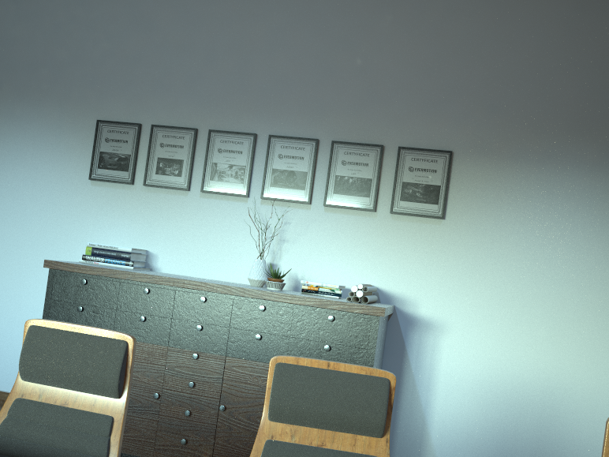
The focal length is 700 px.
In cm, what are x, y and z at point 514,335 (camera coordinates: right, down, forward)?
(144, 73, 483)

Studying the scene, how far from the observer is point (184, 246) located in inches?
211

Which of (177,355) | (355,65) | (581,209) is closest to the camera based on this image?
(177,355)

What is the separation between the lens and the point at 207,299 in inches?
178

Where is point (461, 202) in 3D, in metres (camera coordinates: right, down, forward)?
(1.10, -0.18, 4.98)

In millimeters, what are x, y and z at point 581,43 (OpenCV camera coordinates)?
(1899, -1263, 4910)

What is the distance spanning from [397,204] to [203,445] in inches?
84.2

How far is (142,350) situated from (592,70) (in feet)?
11.8

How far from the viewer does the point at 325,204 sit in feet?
16.8

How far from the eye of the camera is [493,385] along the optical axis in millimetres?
4825

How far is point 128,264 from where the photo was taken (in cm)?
509

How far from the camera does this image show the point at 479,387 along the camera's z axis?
485cm

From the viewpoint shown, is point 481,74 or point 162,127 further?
point 162,127

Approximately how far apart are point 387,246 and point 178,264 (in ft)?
5.26

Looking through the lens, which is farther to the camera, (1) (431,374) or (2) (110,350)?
(1) (431,374)

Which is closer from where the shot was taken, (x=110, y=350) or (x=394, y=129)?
(x=110, y=350)

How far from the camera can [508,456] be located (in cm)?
477

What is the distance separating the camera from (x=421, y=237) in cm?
501

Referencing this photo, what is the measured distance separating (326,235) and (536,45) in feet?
6.48

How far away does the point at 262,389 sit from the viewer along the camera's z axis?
4.39 meters

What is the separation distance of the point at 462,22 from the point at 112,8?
275 centimetres

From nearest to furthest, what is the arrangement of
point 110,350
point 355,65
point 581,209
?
point 110,350
point 581,209
point 355,65

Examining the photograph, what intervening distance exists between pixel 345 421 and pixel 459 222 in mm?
3076
